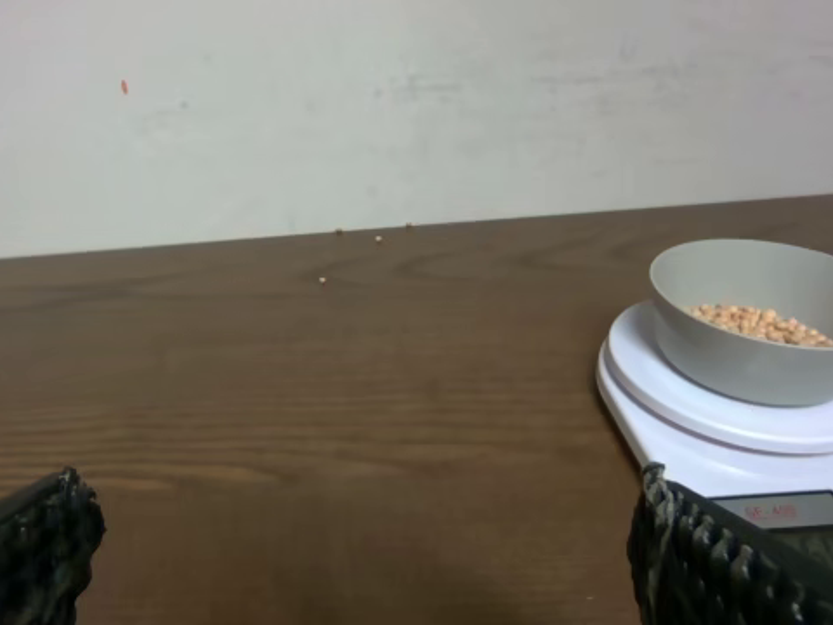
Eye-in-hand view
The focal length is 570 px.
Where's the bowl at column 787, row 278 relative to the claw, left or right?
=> right
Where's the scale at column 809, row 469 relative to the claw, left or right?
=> right
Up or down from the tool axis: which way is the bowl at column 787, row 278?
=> down
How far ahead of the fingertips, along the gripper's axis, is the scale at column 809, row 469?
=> 5.5in
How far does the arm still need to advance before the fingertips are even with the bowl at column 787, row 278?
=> 9.5in
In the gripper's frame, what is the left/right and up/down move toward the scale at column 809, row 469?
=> right by 8.4in, down by 4.5in
